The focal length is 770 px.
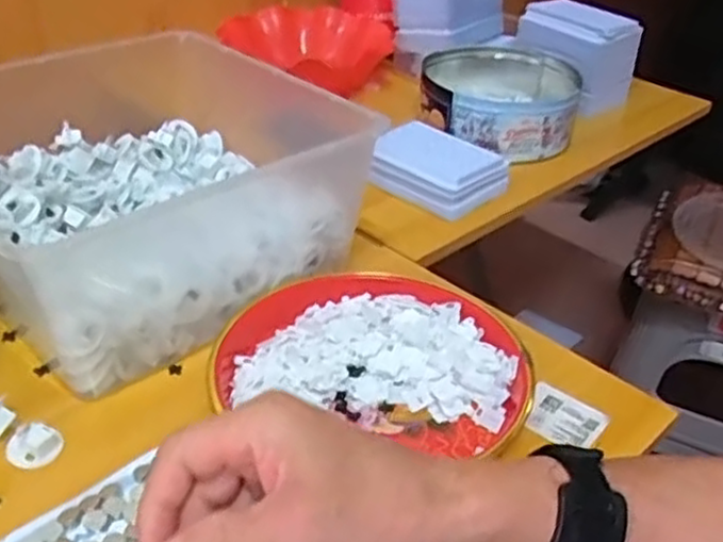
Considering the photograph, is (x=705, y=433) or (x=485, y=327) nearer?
(x=485, y=327)

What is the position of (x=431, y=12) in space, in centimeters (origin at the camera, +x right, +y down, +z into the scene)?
(8.8, -32.2, 97.0)

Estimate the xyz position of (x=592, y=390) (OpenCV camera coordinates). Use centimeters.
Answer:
(17.2, 8.9, 56.6)

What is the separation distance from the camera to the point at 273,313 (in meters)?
0.613

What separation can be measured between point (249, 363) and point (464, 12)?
0.614 m

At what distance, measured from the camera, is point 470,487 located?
12.79 inches

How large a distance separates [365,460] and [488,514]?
0.057 m

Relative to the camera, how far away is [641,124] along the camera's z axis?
3.524 feet

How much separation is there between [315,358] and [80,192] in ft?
0.869

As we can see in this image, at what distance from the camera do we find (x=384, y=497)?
31.1cm

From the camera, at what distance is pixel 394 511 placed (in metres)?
0.310

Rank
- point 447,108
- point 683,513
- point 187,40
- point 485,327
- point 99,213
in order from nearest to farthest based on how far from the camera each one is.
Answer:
point 683,513, point 485,327, point 99,213, point 187,40, point 447,108

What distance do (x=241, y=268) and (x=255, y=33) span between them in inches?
21.92

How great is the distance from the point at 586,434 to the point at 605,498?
19.1 cm

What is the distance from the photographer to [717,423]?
1.032 metres

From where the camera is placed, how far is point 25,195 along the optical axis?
0.619 m

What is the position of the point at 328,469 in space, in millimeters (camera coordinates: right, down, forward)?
(-13, 80, 308)

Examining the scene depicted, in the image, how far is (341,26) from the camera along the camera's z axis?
1078mm

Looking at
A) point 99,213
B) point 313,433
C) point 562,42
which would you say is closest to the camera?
point 313,433

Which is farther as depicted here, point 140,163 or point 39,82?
point 39,82

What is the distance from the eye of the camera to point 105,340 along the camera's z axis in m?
0.511

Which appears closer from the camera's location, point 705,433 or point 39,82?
point 39,82

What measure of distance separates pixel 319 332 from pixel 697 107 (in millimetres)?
703
